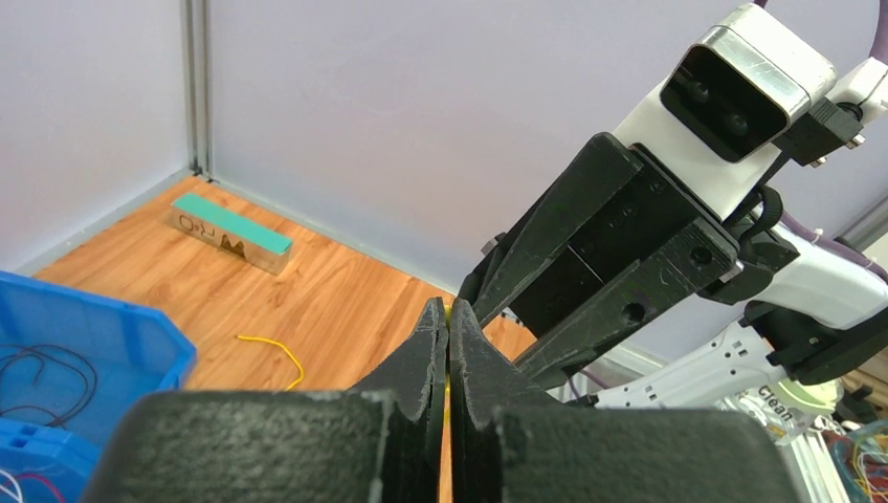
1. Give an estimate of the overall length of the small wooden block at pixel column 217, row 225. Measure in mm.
195 mm.
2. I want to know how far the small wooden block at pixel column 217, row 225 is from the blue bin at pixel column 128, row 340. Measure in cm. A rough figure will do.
23 cm.
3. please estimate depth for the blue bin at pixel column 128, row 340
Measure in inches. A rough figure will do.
20 in.
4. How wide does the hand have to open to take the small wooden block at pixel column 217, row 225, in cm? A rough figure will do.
6 cm.
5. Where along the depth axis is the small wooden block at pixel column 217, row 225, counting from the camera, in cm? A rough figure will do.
70 cm.
